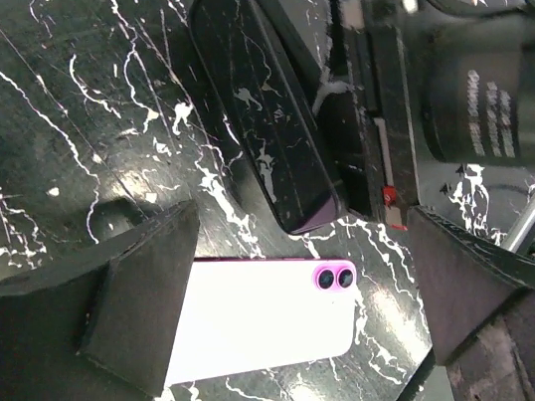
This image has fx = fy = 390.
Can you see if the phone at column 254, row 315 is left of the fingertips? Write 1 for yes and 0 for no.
1

